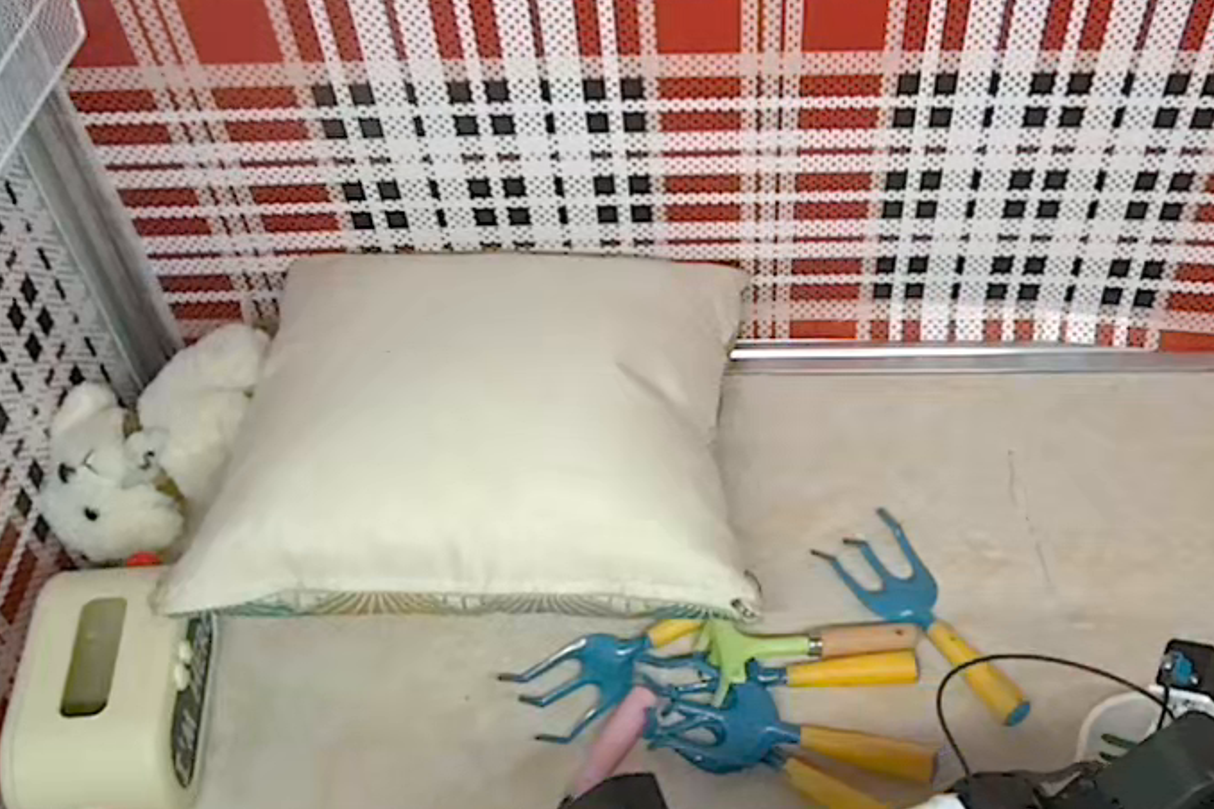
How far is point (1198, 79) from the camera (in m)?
1.067
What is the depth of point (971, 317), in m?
1.285
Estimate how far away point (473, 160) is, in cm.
113.1
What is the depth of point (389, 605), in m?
0.967
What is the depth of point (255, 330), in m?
1.113
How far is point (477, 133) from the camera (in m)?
1.103
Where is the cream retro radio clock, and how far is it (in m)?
(106, 698), 0.899 m
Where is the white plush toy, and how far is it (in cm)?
(120, 468), 105.3 cm
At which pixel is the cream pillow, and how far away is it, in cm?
(478, 434), 102.0 cm
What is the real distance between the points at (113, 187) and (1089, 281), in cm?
88.4
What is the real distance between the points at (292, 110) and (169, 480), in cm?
32.1
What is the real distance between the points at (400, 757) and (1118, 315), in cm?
77.6
